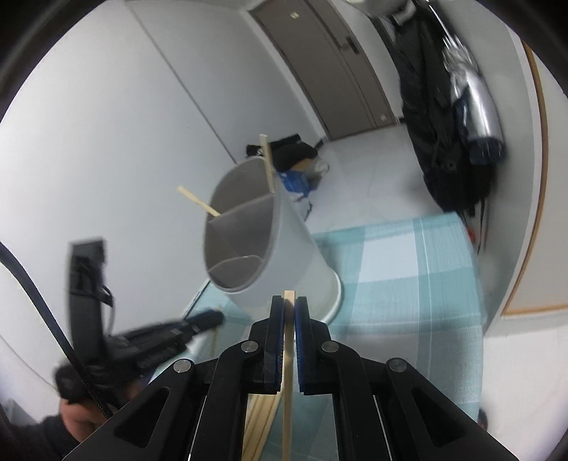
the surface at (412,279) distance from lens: 21.6 centimetres
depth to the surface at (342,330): 21.7 centimetres
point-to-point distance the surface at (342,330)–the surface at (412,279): 9.7 centimetres
